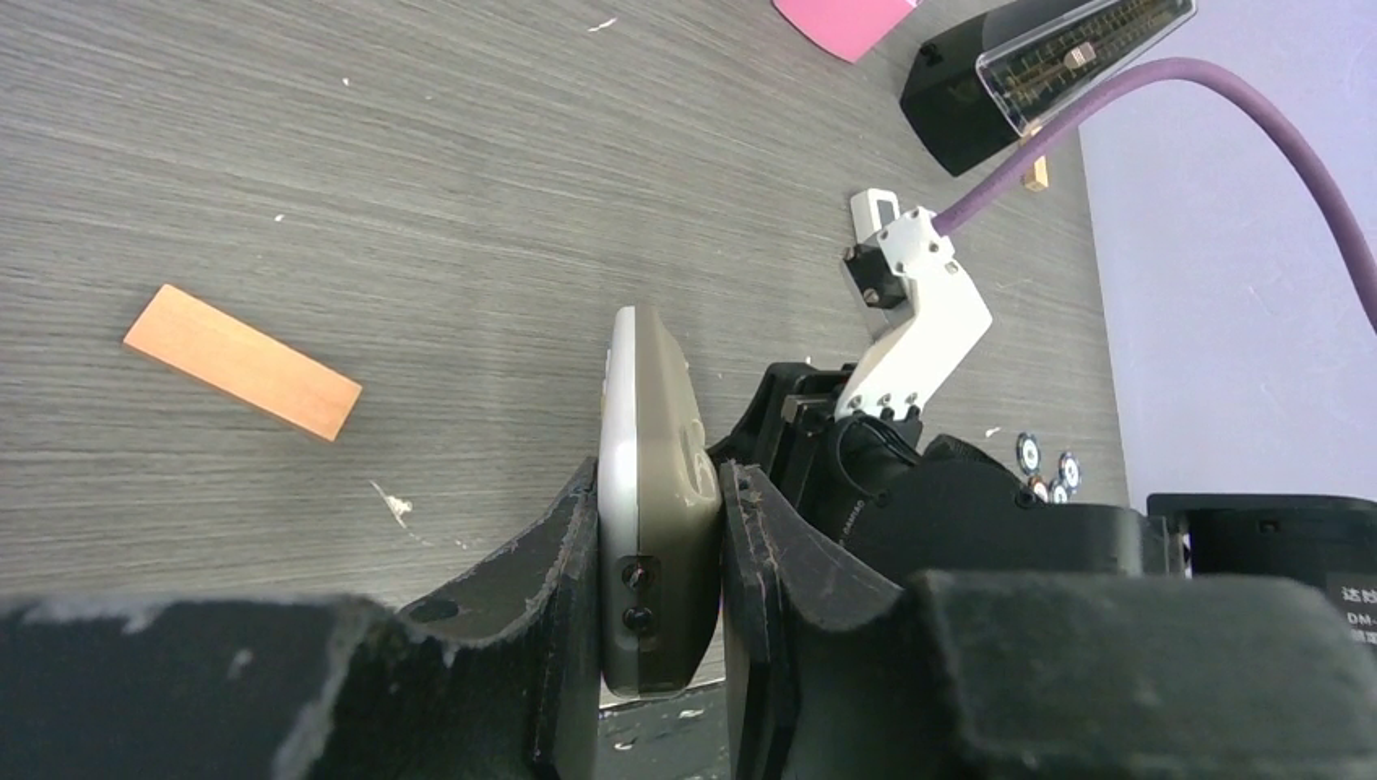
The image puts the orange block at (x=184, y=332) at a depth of 247mm.
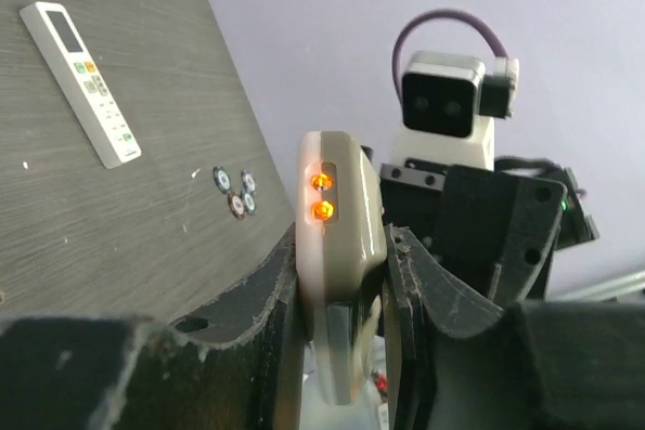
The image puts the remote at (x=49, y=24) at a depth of 391mm.
